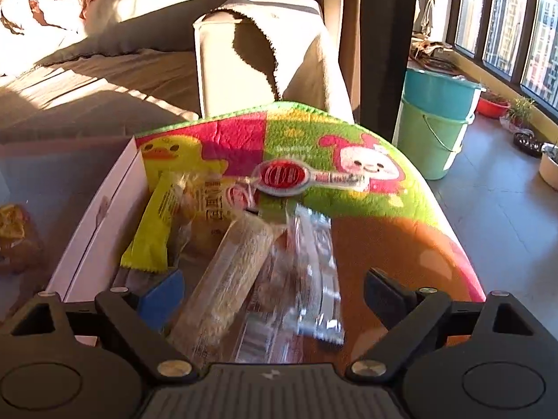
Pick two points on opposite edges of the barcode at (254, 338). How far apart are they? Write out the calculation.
True size ≈ 1.8 cm
Endpoints: (242, 336), (272, 342)
Size in pixels = √((272 - 242)² + (342 - 336)²) = 31 px
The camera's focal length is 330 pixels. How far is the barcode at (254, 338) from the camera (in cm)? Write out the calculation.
Distance from the camera = focal length × true size / size in pixels = 330 × 1.8 / 31 = 19.2 cm
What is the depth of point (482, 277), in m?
0.904
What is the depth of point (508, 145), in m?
1.636
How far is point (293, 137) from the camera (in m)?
0.405
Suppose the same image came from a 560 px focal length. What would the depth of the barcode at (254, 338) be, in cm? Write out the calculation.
Distance from the camera = focal length × true size / size in pixels = 560 × 1.8 / 31 = 32.5 cm
